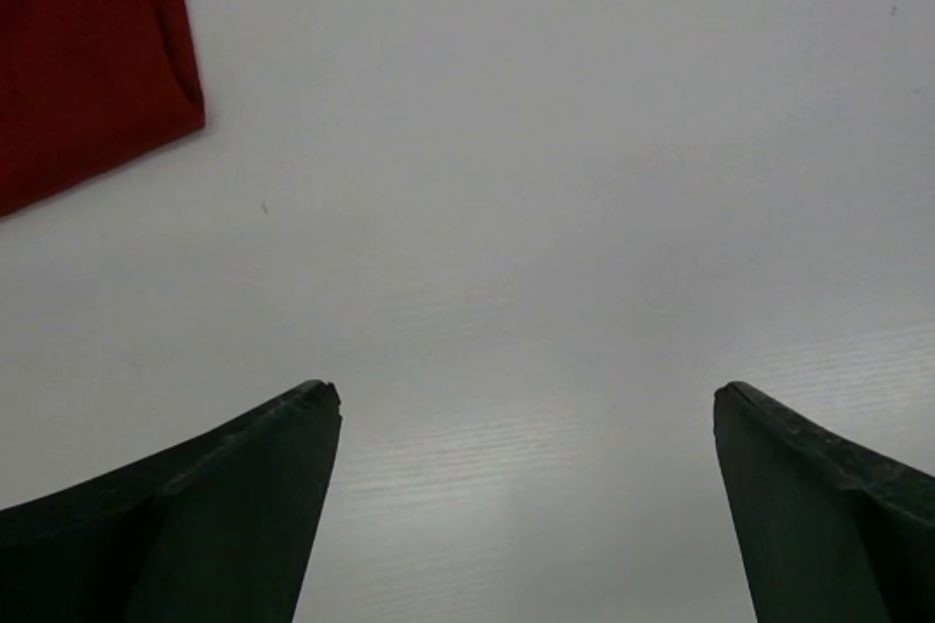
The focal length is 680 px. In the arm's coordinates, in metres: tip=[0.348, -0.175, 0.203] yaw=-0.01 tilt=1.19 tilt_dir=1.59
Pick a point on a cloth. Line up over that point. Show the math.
Cloth: pixel (96, 87)
Going straight down, the gripper lands at: (565, 468)
Gap right in the image ≈ -0.256 m
Gap up in the image ≈ 0.204 m
Image right, in the arm's axes = (cos(yaw), sin(yaw)) = (cos(-0.01), sin(-0.01)) = (1.000, -0.010)
Image up, in the arm's axes = (-sin(yaw), cos(yaw)) = (0.010, 1.000)
Move = gap right * image right + gap up * image up = -0.256 * (1.000, -0.010) + 0.204 * (0.010, 1.000) = (-0.254, 0.207) m
Target = tip + move = (0.348, -0.175) + (-0.254, 0.207) = (0.094, 0.032) m
Distance to move = sqrt((-0.254)^2 + 0.207^2) = 0.328 m
Lined up to begin with (within 0.02 m)? 0.328 >= 0.02, so no
